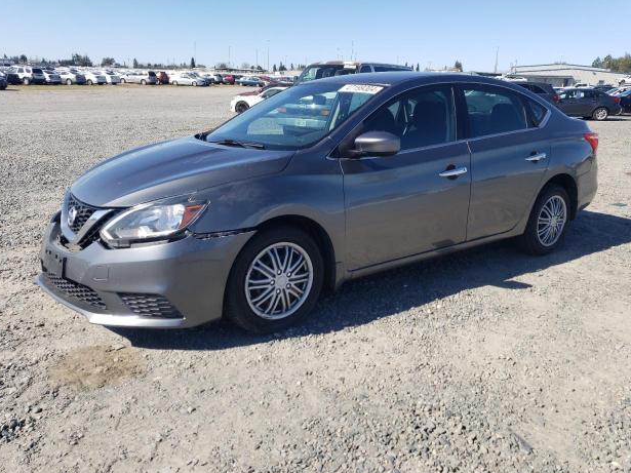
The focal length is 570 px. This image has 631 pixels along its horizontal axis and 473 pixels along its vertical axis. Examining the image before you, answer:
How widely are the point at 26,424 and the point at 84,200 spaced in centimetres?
144

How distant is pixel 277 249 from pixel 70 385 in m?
1.48

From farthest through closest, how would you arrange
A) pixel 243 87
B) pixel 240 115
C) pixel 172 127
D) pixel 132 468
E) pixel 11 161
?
pixel 243 87 > pixel 172 127 > pixel 11 161 > pixel 240 115 > pixel 132 468

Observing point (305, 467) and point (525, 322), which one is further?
point (525, 322)

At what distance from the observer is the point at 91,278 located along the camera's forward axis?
137 inches

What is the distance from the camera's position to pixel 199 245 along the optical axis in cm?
345

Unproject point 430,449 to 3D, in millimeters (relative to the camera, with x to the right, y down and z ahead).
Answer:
(556, 1032, 2767)

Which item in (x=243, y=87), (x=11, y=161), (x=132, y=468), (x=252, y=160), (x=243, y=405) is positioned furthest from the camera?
(x=243, y=87)

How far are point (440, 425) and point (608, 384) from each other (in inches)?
46.0

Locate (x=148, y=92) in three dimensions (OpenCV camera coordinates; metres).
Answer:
(-13.15, -11.30, 45.10)

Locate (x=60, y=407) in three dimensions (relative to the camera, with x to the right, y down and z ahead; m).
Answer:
(-1.36, 0.91, 3.06)

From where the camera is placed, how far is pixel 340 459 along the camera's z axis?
8.84 ft

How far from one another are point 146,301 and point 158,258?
1.00 ft

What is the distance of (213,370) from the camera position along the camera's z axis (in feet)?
11.3

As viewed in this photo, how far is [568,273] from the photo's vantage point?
5166mm

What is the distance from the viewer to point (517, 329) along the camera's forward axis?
404 cm

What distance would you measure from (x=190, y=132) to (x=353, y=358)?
13.2 m

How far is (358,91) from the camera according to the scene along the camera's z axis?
455 centimetres

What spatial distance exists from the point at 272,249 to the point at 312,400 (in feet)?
3.48

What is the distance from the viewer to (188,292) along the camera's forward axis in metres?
3.48

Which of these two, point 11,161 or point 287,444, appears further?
point 11,161

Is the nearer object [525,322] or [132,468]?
[132,468]

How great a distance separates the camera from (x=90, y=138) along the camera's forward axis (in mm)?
14197
